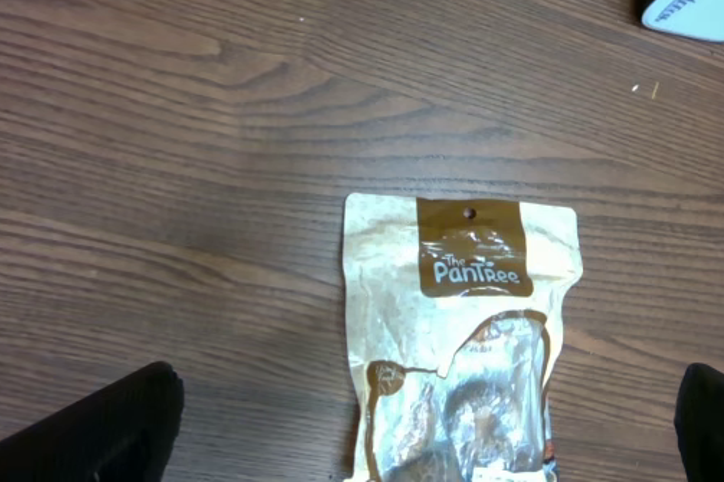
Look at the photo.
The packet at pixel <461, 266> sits 8 in from the gripper's fingertips.
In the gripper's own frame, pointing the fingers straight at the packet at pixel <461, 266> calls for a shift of 1 in to the right and 3 in down.
